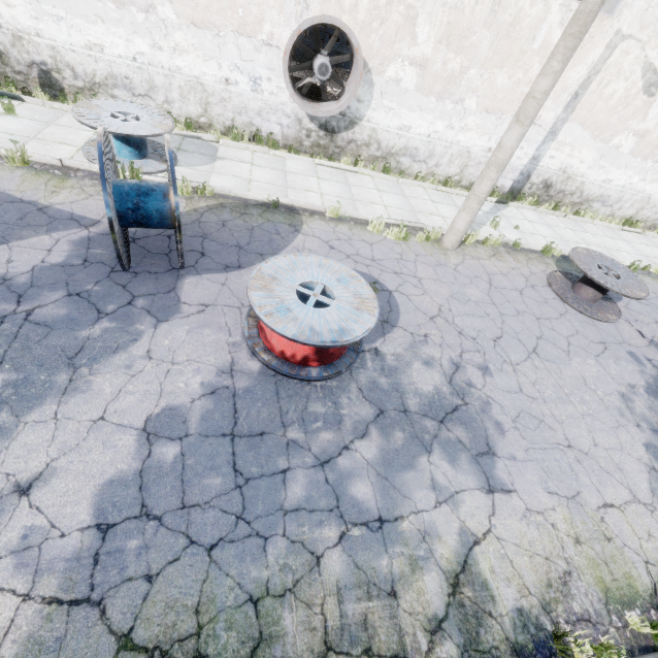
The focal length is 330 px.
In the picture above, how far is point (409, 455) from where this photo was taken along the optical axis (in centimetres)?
470

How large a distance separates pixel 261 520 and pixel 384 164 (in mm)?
11518

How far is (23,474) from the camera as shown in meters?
3.46

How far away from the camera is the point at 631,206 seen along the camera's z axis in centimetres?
1432

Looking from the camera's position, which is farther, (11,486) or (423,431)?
(423,431)

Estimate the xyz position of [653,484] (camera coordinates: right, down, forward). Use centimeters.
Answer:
(534, 255, 543)

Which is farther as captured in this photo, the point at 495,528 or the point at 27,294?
the point at 27,294

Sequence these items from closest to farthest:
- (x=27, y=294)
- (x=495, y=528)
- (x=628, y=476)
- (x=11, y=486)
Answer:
(x=11, y=486), (x=495, y=528), (x=27, y=294), (x=628, y=476)

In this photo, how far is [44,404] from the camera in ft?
13.0

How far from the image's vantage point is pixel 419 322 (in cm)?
673

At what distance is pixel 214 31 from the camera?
872 centimetres

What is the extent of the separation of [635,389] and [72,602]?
977cm

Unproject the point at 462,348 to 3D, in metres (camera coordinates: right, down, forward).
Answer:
(2.64, 0.38, 6.53)

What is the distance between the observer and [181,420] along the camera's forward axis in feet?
13.9

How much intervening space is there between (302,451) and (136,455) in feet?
6.45

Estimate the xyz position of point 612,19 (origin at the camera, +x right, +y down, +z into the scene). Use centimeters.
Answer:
(810, -887, 944)

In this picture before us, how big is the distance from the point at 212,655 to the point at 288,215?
310 inches

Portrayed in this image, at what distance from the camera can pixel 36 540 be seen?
315cm

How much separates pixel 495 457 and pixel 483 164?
11.2 meters

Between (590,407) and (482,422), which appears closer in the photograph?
(482,422)

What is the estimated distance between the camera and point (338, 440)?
15.0 feet

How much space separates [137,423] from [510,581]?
488cm

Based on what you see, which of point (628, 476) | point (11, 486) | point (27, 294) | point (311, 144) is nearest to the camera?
point (11, 486)
